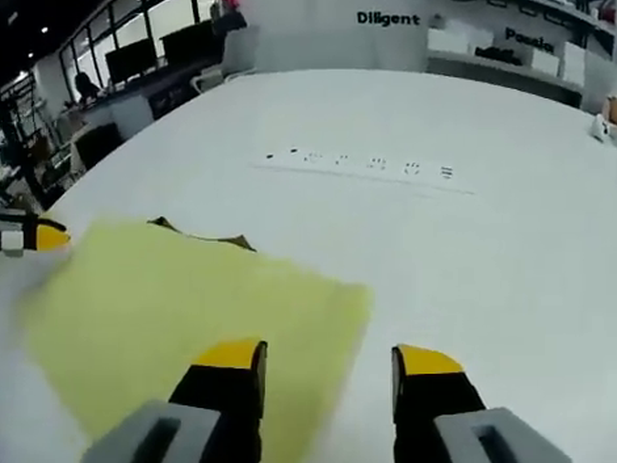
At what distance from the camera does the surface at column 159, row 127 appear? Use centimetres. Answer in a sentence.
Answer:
Relative to the camera, the surface at column 159, row 127 sits at a depth of 58.1 centimetres.
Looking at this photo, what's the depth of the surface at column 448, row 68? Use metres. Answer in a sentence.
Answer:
The surface at column 448, row 68 lies at roughly 1.690 metres from the camera.
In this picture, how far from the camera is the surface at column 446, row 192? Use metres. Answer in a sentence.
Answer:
The camera sees the surface at column 446, row 192 at a depth of 0.267 metres.
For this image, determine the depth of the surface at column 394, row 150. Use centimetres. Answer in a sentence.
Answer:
The surface at column 394, row 150 appears at a camera distance of 34.1 centimetres.
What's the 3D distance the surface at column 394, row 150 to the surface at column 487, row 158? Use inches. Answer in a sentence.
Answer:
The surface at column 487, row 158 lies at a distance from the surface at column 394, row 150 of about 5.3 inches.
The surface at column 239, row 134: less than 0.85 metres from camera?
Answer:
yep
